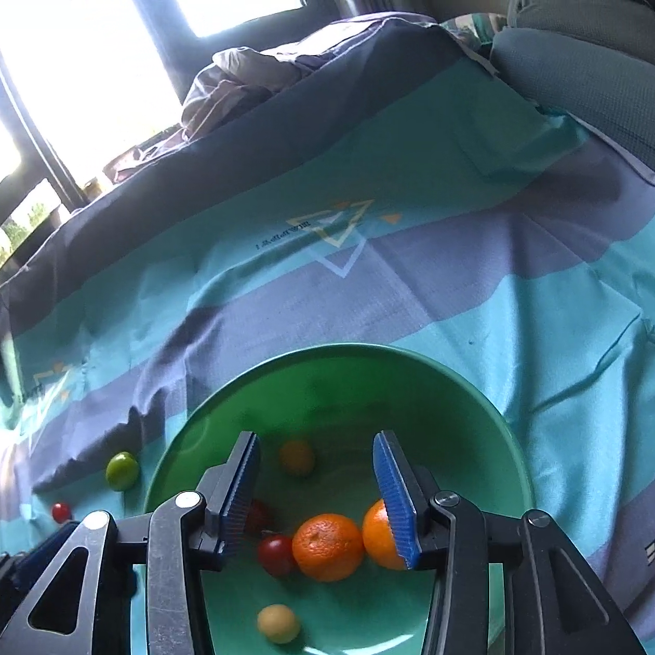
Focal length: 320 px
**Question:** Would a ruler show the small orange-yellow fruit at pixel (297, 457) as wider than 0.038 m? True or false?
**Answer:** False

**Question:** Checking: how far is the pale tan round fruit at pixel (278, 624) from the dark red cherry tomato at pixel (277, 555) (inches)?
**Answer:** Straight-line distance, the pale tan round fruit at pixel (278, 624) to the dark red cherry tomato at pixel (277, 555): 1.8 in.

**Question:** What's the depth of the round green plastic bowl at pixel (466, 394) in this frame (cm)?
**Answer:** Along the camera's viewing axis, the round green plastic bowl at pixel (466, 394) is 14.3 cm out.

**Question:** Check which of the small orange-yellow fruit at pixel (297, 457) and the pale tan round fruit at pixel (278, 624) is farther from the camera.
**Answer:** Of the pair the small orange-yellow fruit at pixel (297, 457) and the pale tan round fruit at pixel (278, 624), the one farther out is the small orange-yellow fruit.

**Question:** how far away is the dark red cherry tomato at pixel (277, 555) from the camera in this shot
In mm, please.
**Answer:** The dark red cherry tomato at pixel (277, 555) has a depth from the camera of 170 mm.

